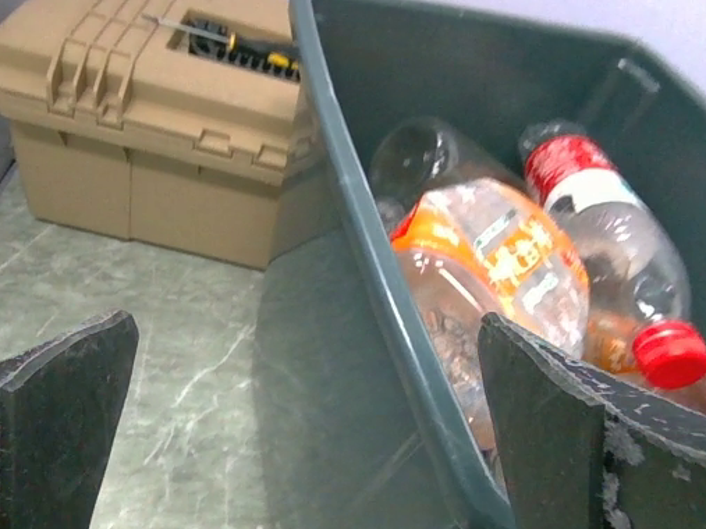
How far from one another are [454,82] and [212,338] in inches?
12.85

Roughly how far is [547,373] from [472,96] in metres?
0.348

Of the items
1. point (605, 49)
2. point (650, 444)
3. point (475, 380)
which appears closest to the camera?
point (650, 444)

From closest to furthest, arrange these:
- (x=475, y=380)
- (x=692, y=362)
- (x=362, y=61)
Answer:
1. (x=475, y=380)
2. (x=692, y=362)
3. (x=362, y=61)

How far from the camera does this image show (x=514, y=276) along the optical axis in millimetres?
305

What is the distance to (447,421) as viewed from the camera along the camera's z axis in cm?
17.6

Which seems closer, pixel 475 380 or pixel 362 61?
pixel 475 380

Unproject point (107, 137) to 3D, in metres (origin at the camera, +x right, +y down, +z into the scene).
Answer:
(-0.199, -0.104, 0.478)

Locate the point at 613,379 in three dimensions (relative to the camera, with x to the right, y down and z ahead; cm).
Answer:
(4.4, 1.9, 10.3)

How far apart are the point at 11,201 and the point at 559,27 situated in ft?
1.784

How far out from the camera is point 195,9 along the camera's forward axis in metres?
0.540

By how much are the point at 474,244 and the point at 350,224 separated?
97 millimetres

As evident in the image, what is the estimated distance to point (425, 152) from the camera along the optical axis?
39.0 centimetres

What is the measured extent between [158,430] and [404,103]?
33.1 cm

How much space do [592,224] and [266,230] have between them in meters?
0.324

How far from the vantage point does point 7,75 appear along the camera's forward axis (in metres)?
0.454

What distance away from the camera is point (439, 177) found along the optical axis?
1.246ft

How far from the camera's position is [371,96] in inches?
15.62

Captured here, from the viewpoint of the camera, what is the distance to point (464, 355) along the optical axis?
0.827ft

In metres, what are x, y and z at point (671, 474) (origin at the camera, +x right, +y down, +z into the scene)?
(0.035, 0.023, 0.067)

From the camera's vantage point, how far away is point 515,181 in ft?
1.371

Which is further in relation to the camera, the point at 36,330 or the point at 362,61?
the point at 36,330

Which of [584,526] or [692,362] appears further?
[692,362]
